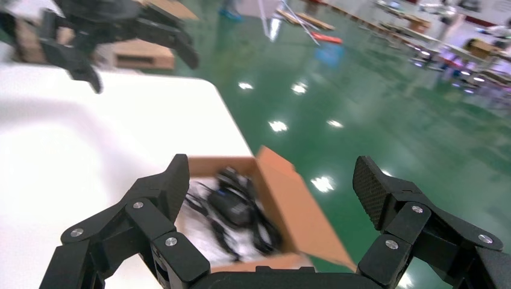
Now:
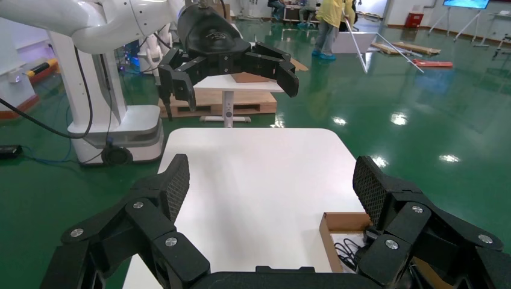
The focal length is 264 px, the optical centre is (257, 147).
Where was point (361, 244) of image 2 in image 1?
[214, 187]
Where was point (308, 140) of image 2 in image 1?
[184, 89]
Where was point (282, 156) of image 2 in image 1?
[151, 103]
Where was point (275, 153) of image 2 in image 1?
[143, 100]
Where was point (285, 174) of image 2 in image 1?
[150, 122]
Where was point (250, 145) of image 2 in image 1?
[114, 90]
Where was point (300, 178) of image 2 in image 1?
[166, 126]
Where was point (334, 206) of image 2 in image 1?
[197, 154]
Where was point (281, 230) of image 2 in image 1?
[131, 178]
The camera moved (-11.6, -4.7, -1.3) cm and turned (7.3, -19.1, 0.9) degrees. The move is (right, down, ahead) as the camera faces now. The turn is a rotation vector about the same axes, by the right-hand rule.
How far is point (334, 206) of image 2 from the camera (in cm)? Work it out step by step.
In image 1: (197, 154)
Lens distortion: small
Corrected for the turn = (197, 154) rotated by (-7.3, 19.1, -0.9) degrees = (286, 188)
Shift in x = 286 - 334 = -48 px
Pixels from centre = 286 - 257 = 29 px
Depth = (focal length * move right - pixels from centre * move ahead) / shift = (264 * (-11.6) - 29 * (-1.3)) / (-48) = (-3062.4 - (-37.7)) / (-48) = -3024.7 / (-48) = 63.0 cm
